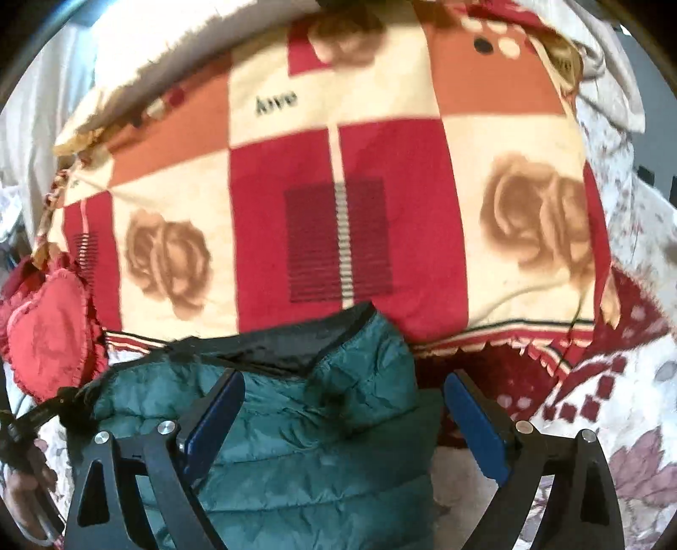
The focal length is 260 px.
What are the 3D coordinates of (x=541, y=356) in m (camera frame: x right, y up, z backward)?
(0.234, -0.065, -0.234)

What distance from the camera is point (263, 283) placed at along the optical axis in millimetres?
302

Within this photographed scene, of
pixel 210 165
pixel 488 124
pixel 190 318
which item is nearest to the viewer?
pixel 488 124

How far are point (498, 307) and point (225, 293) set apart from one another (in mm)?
331

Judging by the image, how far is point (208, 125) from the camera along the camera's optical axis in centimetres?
25.4

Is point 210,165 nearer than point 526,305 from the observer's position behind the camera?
No

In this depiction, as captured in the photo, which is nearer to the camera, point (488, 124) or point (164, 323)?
point (488, 124)

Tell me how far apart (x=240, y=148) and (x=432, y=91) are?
0.244 m

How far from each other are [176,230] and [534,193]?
0.465m

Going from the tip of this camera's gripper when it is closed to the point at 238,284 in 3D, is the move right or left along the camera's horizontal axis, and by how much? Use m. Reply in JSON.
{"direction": "left", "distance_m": 0.128}

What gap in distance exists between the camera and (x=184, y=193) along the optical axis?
290 mm

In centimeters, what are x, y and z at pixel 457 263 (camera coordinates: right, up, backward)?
(12.7, 4.0, -26.5)

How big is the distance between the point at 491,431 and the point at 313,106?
13.06 inches

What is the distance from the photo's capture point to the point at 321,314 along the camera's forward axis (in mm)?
295

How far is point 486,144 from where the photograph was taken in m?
0.229

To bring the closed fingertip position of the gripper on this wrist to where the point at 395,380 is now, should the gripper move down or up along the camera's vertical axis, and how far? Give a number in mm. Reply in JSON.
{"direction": "down", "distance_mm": 30}

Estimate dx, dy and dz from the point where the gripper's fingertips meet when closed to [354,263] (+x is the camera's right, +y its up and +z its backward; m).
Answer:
(0.013, 0.077, -0.156)

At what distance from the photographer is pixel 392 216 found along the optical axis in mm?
272

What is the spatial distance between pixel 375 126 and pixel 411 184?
0.080m

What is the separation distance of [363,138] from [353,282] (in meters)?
0.166

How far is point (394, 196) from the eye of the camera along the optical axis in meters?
0.268

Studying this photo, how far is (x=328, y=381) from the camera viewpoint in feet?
0.693

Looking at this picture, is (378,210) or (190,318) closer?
(378,210)

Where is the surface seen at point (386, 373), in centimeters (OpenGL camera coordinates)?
(3.8, -6.1, -20.9)

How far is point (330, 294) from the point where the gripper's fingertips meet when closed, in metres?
0.169

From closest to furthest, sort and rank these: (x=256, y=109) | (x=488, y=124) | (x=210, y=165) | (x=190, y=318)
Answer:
(x=488, y=124) → (x=256, y=109) → (x=210, y=165) → (x=190, y=318)

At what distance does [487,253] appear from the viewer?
253mm
